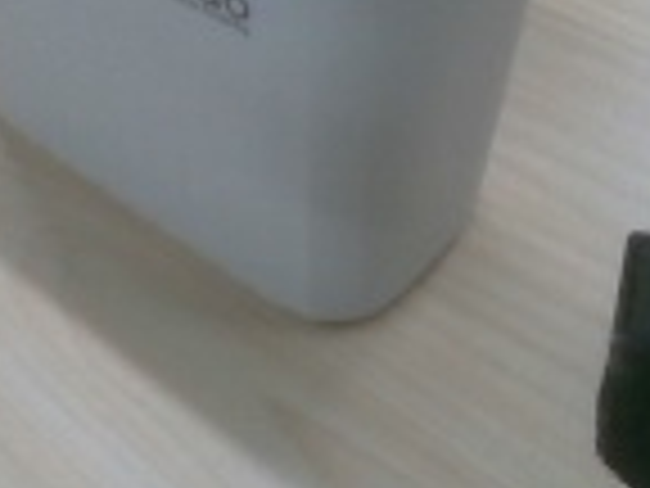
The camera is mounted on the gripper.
Quick one: depth of the point at (6, 408)?
1: 3 in
2: 2 in
3: 6 in
4: 9 in

4

the point at (584, 350) further than 4 in from cam
1: No
2: Yes

2

So how far away from us is the point at (88, 336) in this picture?
1: 14 in
2: 9 in

2

